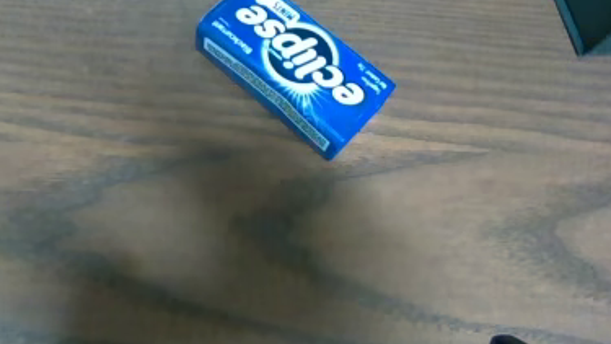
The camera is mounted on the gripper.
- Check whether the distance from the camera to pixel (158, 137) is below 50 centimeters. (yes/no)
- yes
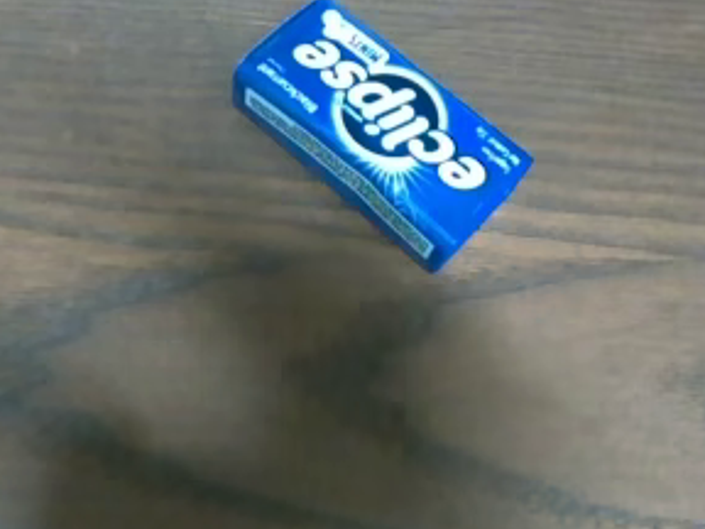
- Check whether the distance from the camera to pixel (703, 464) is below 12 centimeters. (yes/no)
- no
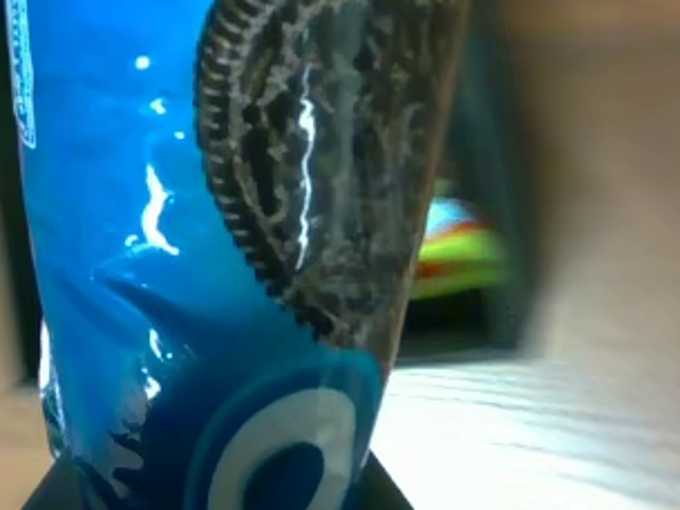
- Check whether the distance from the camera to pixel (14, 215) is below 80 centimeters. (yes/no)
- yes
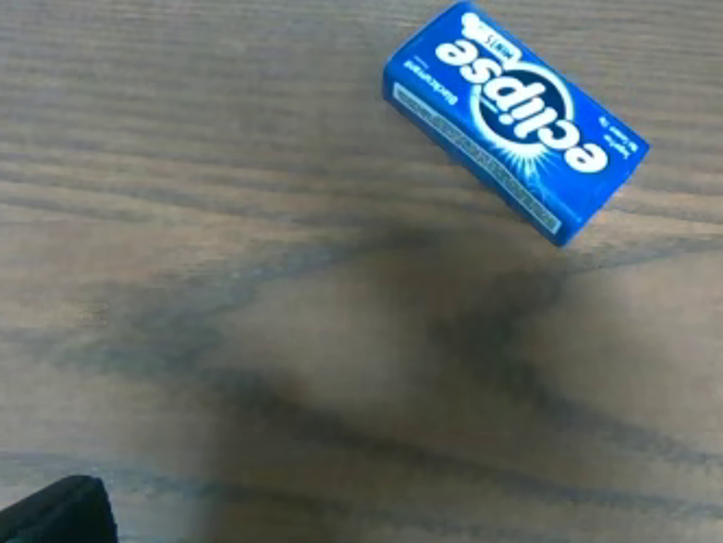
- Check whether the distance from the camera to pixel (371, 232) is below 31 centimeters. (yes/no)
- yes
